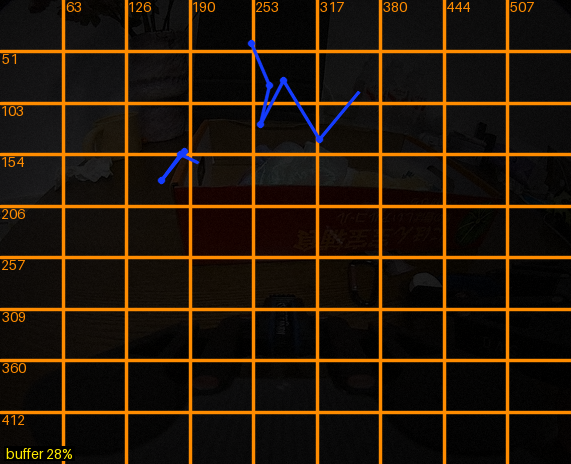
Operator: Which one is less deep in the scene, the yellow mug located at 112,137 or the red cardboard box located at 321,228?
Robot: The red cardboard box sits closer.
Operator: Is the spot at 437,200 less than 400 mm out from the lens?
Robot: Yep.
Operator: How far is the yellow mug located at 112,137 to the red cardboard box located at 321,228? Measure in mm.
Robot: Straight line: 413 mm.
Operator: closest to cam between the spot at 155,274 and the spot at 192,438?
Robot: The spot at 192,438, I think.
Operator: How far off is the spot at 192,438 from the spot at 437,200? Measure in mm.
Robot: About 235 mm, straight-line.
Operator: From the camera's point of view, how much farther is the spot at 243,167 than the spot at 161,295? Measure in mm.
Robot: Looks like 206 mm.
